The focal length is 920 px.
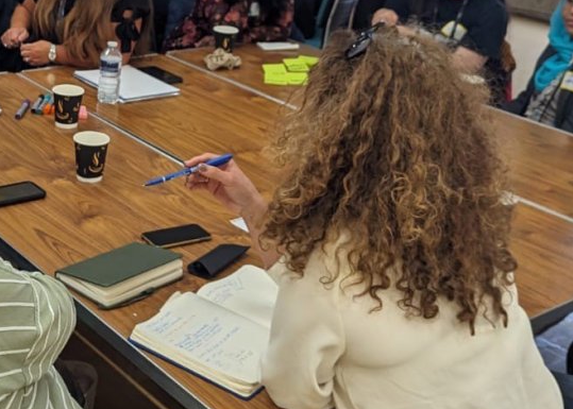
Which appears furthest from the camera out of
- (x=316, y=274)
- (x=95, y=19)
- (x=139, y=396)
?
(x=95, y=19)

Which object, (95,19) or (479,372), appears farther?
(95,19)

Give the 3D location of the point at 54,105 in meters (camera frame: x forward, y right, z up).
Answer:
(2.59, -0.66, 0.28)

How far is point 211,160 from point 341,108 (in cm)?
68

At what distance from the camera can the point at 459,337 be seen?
142 centimetres

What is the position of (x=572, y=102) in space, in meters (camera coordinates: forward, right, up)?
(3.10, 0.93, 0.34)

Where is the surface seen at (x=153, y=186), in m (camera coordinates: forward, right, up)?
(2.24, -0.32, 0.04)

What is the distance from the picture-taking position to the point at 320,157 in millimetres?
1438

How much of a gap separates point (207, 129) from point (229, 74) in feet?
2.12

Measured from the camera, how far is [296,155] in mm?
1485

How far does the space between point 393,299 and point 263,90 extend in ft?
5.99

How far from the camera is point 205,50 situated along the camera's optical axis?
357 cm

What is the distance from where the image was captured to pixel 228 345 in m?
1.63

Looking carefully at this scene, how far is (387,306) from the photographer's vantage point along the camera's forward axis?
4.56 feet

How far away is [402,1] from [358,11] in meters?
0.51

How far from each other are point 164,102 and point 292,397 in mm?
1606

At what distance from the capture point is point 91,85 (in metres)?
2.93

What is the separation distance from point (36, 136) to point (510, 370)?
148 centimetres

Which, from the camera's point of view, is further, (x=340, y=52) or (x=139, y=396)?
(x=139, y=396)

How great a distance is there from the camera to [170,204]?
2.16 metres

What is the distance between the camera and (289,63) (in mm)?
3399

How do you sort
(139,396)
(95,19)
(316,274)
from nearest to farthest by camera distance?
(316,274)
(139,396)
(95,19)

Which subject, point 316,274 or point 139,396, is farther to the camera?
point 139,396
